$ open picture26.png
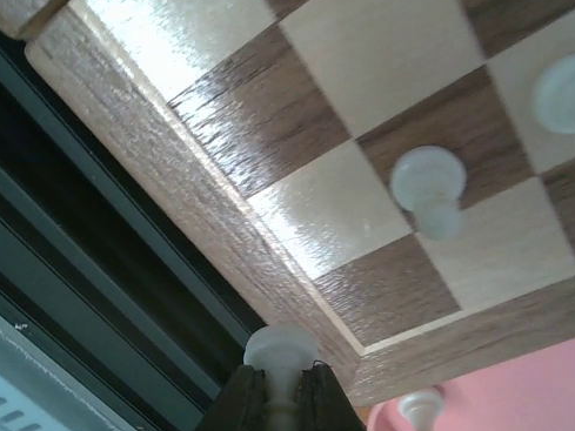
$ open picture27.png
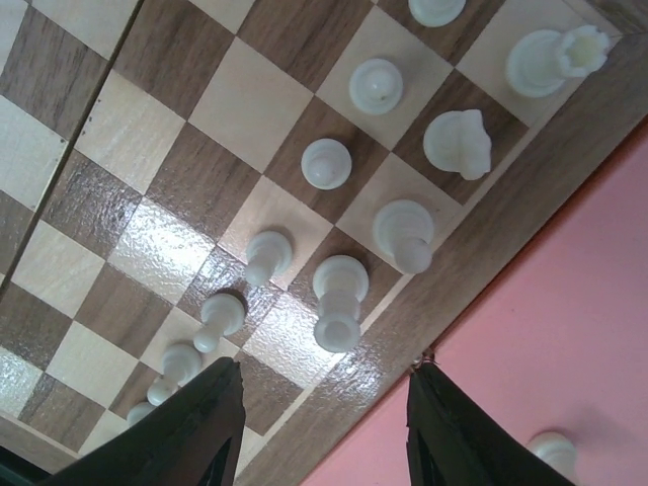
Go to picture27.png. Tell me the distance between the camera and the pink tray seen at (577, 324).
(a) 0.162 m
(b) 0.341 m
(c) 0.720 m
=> a
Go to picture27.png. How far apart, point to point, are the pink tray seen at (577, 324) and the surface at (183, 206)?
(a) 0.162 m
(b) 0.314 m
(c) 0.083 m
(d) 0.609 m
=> a
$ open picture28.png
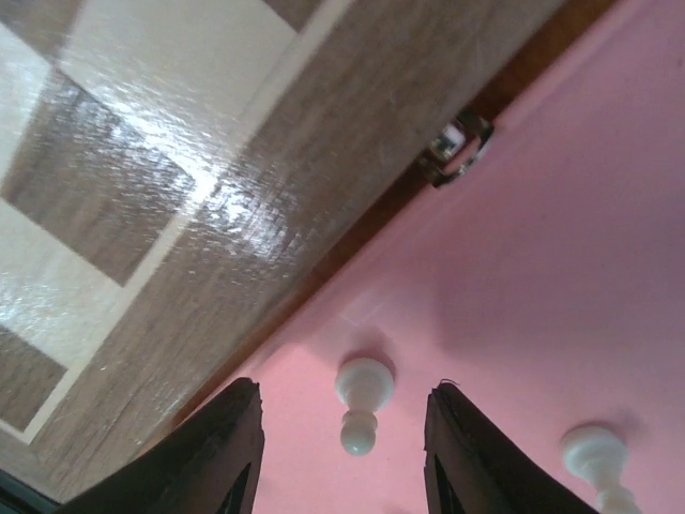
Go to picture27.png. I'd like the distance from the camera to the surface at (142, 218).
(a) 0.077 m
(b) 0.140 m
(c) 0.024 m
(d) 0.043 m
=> b
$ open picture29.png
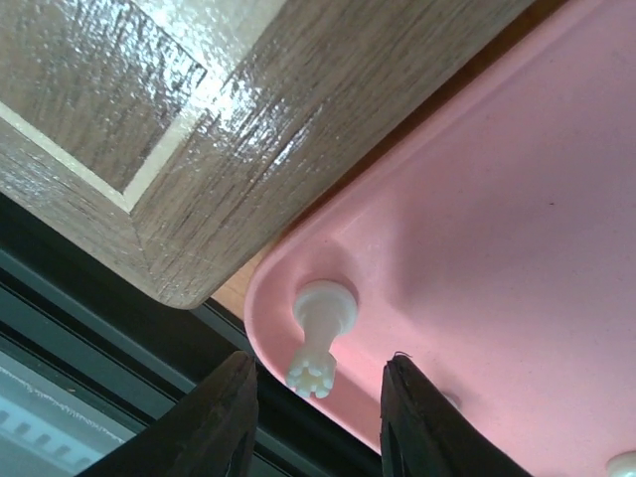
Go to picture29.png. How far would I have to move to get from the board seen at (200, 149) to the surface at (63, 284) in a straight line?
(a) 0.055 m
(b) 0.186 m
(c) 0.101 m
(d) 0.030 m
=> c
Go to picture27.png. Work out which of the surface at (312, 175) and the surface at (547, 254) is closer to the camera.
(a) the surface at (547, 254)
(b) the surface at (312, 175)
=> b
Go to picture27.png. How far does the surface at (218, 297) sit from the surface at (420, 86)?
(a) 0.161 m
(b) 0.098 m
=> b
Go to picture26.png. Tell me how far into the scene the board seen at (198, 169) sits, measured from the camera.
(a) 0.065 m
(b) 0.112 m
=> b
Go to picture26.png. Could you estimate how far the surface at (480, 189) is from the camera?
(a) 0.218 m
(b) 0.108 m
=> b
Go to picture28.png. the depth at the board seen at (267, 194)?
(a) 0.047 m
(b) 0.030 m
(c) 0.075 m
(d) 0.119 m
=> c
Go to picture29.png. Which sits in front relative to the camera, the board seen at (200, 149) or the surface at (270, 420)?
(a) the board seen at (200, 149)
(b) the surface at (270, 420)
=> a
